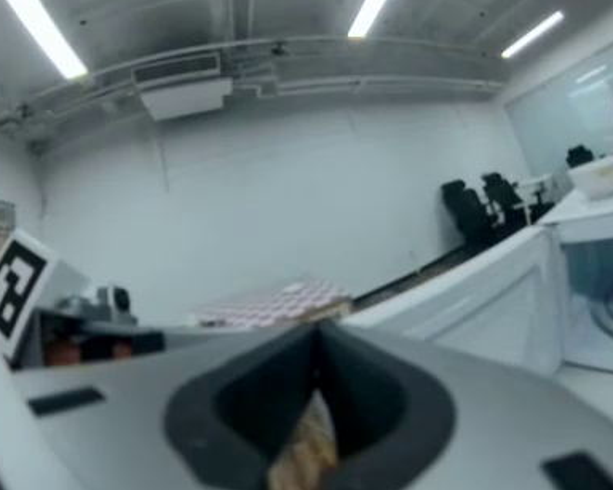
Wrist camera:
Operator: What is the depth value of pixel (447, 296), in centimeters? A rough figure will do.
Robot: 23 centimeters
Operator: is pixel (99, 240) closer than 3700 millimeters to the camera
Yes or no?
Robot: yes
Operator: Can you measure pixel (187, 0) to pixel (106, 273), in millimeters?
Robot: 3251 millimeters
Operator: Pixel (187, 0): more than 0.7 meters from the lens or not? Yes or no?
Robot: yes
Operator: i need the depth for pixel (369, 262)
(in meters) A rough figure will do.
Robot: 3.19 meters
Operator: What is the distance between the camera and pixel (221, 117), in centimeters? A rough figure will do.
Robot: 284 centimeters
